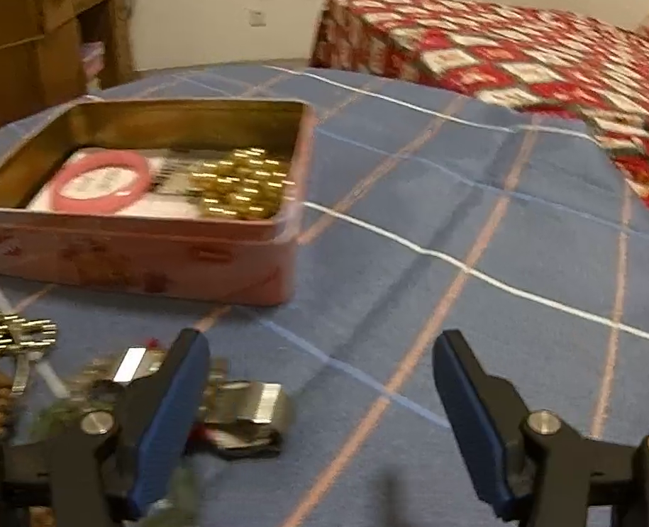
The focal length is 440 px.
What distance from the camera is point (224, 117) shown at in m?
0.303

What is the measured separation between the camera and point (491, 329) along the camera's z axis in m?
0.199

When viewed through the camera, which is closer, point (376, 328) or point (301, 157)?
point (376, 328)

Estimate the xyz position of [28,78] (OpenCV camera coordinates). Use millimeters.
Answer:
(-815, -489, 907)

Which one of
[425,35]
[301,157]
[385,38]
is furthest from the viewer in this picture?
[385,38]

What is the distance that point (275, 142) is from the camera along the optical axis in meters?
0.317

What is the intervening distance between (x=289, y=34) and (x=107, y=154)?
212.2cm

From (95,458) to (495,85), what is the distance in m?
0.581

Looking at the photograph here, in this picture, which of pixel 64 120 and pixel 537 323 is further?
pixel 64 120

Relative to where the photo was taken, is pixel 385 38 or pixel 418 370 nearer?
pixel 418 370

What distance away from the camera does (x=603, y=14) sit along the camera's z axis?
6.624ft

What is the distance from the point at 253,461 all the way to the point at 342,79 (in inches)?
15.93

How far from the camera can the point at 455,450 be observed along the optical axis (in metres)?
0.152

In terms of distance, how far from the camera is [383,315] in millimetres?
209

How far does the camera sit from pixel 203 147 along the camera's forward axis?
0.322m

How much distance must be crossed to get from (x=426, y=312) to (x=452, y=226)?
0.076 metres

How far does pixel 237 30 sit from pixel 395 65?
1.624 metres

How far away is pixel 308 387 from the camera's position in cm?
17.6

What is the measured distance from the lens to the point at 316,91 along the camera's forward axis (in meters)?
0.419

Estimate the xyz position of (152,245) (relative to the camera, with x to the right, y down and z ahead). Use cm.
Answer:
(-7.9, -0.7, 18.9)

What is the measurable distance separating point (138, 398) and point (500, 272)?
20.2cm

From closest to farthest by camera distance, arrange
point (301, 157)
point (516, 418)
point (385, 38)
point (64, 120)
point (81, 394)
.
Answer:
point (516, 418)
point (81, 394)
point (301, 157)
point (64, 120)
point (385, 38)

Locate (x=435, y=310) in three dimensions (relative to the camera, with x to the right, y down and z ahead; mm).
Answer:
(54, 24, 209)
